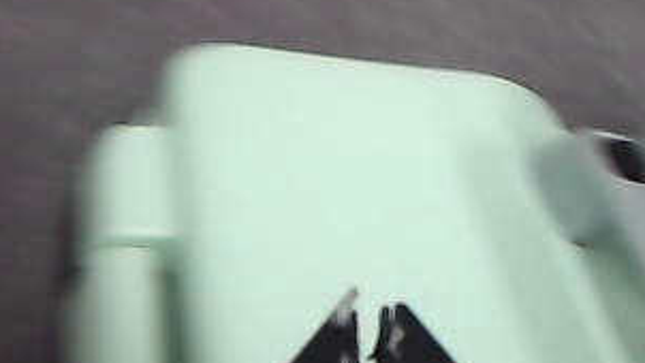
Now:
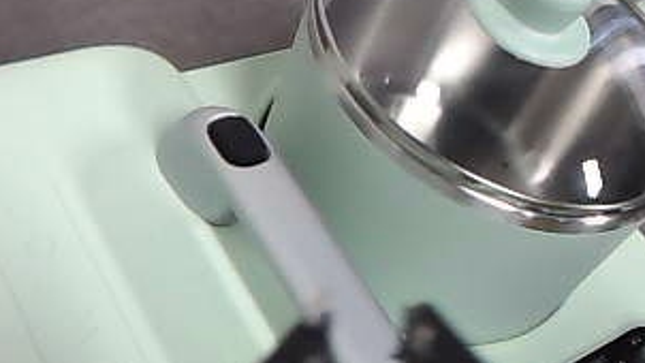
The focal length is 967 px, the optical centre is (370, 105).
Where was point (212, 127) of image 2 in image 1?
[602, 143]
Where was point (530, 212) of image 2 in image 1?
out of view
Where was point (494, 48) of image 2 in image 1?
out of view
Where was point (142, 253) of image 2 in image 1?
[511, 243]
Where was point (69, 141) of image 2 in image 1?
[458, 138]
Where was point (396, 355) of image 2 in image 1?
out of view
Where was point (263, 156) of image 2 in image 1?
out of view
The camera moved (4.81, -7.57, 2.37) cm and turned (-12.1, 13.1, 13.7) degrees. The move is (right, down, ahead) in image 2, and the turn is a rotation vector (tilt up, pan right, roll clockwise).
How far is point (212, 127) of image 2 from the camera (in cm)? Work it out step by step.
In image 1: (602, 143)
Lens distortion: small
Without the rotation = (602, 143) rotated by (12.1, -13.1, -13.7) degrees = (358, -90)
Disparity in y = -90 − 127 = -217 px
Pixels from centre = -90 − 105 = -195 px
Depth = (focal length × move down − pixels from centre × move ahead) / disparity = (967 × (-7.57) − (-195) × 2.37) / (-217) = (-7320.19 − (-462.15)) / (-217) = -6858.04 / (-217) = 31.6 cm
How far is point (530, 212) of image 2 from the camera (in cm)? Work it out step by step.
In image 1: out of view, so can't triangulate
Estimated depth ≈ 32.0 cm
